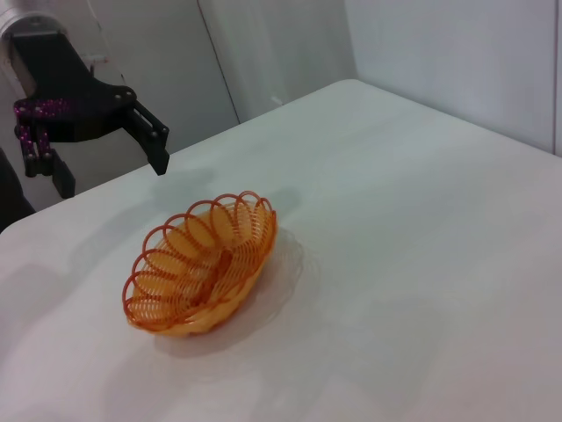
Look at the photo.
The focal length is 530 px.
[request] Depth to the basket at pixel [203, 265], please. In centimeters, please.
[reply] Approx. 55.5 centimeters.
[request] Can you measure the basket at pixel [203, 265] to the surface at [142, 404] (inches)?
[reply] Approx. 6.2 inches.
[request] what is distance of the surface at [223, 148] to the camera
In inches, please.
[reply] Approx. 32.4 inches.
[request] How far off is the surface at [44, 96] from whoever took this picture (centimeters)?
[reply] Approx. 44.6 centimeters.
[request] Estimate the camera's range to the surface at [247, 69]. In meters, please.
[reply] Approx. 1.784 meters.
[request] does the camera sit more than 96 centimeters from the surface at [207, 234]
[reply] No.
